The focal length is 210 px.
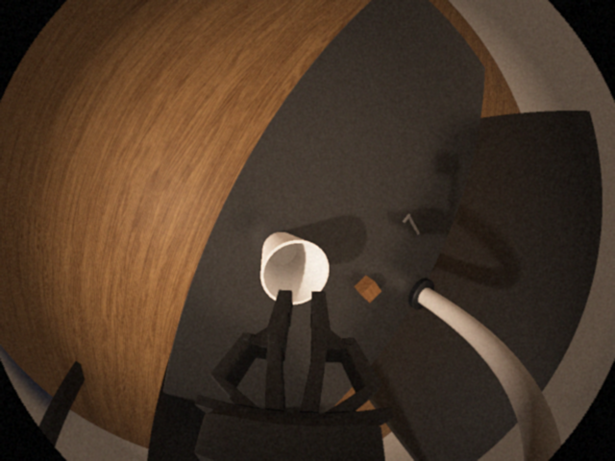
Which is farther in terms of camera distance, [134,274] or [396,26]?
[134,274]

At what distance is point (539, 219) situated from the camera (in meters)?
0.40

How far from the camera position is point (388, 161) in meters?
0.39

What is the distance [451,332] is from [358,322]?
46.4 cm

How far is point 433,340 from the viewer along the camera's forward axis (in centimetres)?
62.4

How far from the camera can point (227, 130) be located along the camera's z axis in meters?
1.04

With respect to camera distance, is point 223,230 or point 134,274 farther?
point 134,274

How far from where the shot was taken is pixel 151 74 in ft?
2.55

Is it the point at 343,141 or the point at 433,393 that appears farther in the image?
the point at 433,393

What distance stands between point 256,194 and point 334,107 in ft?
0.70

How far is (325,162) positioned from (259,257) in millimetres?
200

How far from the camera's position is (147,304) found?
3.496ft

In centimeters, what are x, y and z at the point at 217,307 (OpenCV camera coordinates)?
(-16.7, 14.3, 34.1)

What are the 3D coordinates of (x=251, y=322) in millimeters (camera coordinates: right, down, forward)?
(-110, 179, 367)

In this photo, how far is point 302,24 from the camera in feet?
3.20

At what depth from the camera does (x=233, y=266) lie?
1.103 ft

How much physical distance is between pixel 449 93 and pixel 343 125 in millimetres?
409

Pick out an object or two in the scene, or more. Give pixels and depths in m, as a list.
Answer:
- cup [292,267]: 0.343 m
- block [368,288]: 0.389 m
- hex key [411,222]: 0.429 m
